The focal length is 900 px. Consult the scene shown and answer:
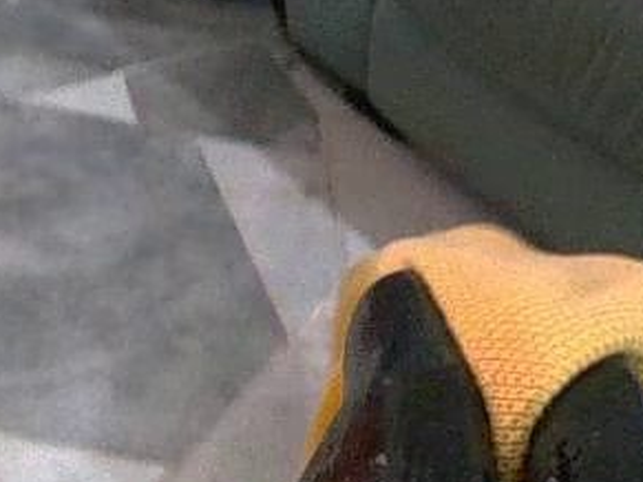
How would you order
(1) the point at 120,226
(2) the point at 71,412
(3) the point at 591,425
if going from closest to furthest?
(3) the point at 591,425 < (2) the point at 71,412 < (1) the point at 120,226

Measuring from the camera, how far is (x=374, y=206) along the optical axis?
114.1cm

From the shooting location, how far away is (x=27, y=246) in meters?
0.999

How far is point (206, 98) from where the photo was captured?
1223 millimetres

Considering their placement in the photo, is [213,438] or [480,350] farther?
[213,438]

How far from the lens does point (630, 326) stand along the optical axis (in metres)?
0.078

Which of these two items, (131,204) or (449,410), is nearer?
(449,410)

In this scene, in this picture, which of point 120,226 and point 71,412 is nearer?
point 71,412

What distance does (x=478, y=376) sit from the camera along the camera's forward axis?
7.3 cm

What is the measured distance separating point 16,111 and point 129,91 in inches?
5.63

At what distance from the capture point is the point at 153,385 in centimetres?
90.6

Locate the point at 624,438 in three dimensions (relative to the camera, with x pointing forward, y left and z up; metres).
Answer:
(0.064, -0.023, -0.015)

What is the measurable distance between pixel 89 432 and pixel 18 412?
0.068m

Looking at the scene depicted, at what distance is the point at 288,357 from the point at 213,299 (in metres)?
0.108

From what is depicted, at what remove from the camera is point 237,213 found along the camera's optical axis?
1088 mm

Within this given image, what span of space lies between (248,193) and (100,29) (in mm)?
360

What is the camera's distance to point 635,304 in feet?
0.264

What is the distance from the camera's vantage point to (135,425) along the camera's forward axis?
87.5 cm

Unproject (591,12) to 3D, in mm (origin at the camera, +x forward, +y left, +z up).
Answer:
(837, -259, 220)

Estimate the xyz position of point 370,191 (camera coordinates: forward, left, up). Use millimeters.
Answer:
(1160, -64, 64)

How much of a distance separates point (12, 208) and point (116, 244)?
122mm

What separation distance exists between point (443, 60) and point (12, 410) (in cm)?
59.9

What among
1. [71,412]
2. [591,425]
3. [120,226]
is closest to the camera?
[591,425]
